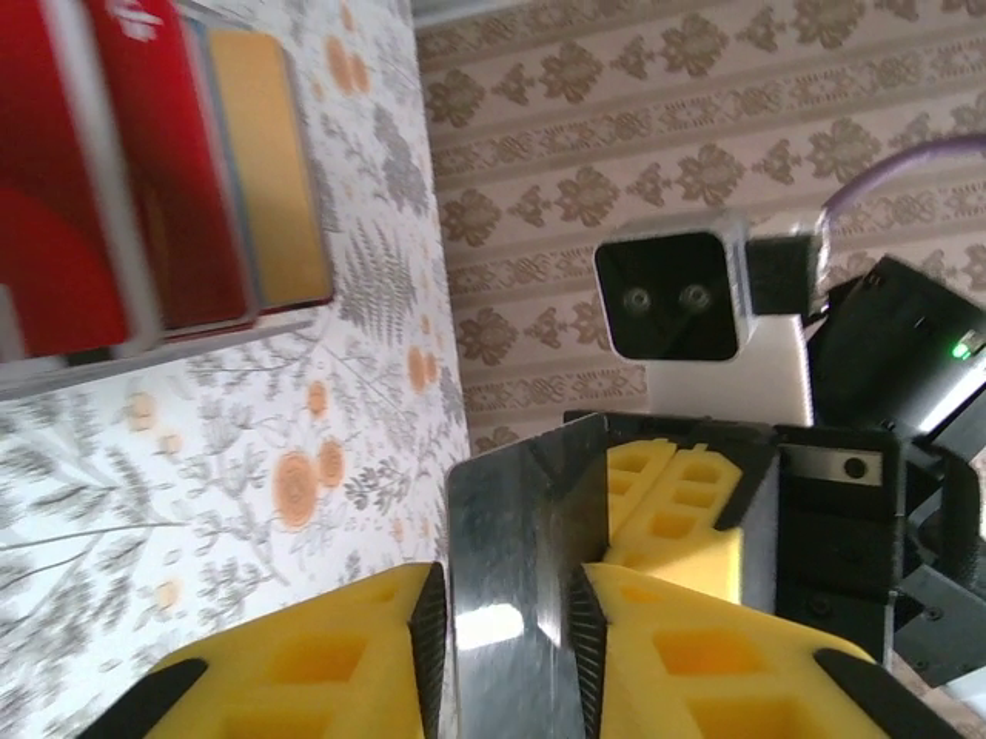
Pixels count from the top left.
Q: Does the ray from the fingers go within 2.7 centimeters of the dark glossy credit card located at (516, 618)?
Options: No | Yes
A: Yes
